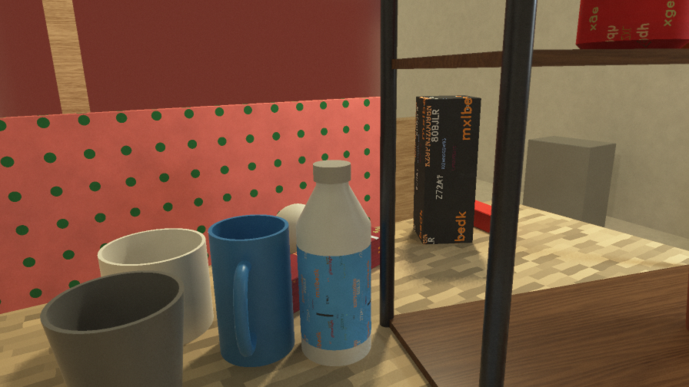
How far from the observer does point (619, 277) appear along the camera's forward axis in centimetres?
49.8

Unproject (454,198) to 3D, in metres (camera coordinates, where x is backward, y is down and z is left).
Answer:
(-0.607, 0.007, -0.148)

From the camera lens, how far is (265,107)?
2.991ft

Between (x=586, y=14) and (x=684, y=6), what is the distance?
5.0 centimetres

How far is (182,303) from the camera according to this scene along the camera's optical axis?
28.6cm

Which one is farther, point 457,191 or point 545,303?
point 457,191

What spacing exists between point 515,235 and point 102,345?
22.8cm

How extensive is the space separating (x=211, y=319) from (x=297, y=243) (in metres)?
0.141

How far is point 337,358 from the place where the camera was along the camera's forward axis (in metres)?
0.368

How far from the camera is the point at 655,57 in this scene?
237mm

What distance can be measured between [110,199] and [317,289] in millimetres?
595

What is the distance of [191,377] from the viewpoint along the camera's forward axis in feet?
1.179

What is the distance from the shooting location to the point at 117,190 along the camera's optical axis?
2.625 feet

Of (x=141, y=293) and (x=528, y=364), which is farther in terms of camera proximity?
(x=528, y=364)

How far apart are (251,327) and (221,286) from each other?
4.1cm

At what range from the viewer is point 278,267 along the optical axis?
36.1 cm

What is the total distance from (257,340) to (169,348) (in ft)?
0.329

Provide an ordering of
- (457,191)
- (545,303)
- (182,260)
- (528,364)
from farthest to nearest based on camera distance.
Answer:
(457,191), (545,303), (182,260), (528,364)

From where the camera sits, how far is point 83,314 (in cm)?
29.8

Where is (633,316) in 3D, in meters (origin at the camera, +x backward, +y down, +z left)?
(-0.420, 0.115, -0.268)

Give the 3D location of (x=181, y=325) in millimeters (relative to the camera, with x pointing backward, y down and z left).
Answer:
(-286, 83, 103)

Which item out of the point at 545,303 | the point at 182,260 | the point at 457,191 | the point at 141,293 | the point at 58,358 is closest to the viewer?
the point at 58,358
